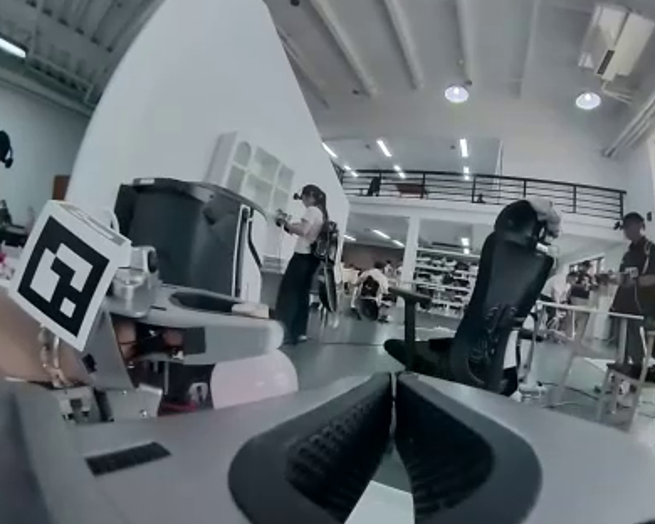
Q: Need to know the nearer one: the surface at (276, 200) or the surface at (388, 66).
A: the surface at (276, 200)
Q: Work out whether the surface at (324, 15) or the surface at (237, 148) is the more distant one.
A: the surface at (324, 15)
Q: From the camera, how far is the surface at (361, 83)?
A: approximately 5.54 metres
Q: How far away does the surface at (491, 111) sit from the point where this was shot?
A: approximately 4.84 metres
Q: The surface at (237, 148) and the surface at (361, 83): distance?
A: approximately 4.90 metres
Q: What is the Euclidean distance between the surface at (491, 111) and the surface at (324, 15)?
A: approximately 4.54 metres
Q: does the surface at (219, 244) exceed 0.6 metres in distance from the camera
(yes/no)
A: yes
